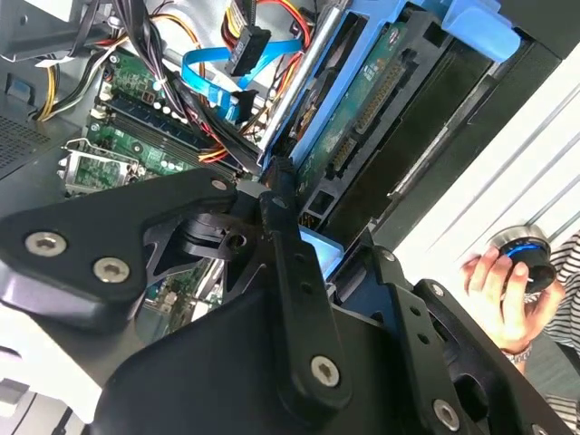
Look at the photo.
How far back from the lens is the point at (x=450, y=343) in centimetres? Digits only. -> 10.3
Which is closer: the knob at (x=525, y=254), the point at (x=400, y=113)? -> point at (x=400, y=113)
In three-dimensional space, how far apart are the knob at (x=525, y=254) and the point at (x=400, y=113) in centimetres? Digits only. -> 37.5
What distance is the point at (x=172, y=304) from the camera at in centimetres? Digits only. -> 44.3
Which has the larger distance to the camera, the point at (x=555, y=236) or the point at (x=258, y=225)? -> point at (x=555, y=236)
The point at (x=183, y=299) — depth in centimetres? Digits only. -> 44.7
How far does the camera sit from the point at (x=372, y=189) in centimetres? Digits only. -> 12.4
